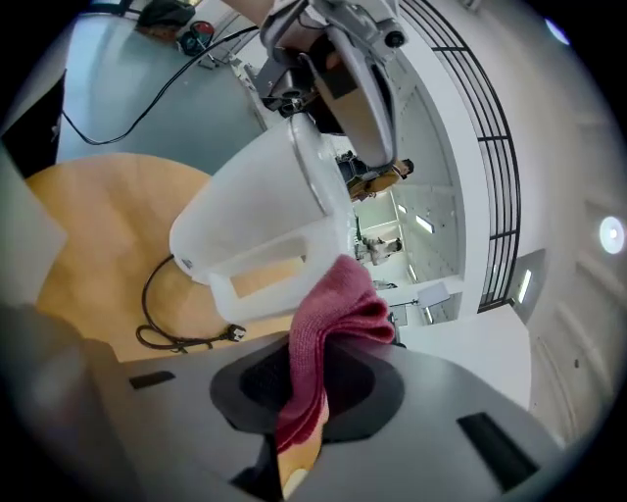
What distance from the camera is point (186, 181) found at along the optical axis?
0.22 meters

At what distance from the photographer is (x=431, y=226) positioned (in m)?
2.85

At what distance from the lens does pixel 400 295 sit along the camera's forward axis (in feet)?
7.72

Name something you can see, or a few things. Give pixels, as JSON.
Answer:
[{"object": "black power cord", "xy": [169, 338]}, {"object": "kettle", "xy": [250, 230]}, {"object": "cloth", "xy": [333, 328]}]
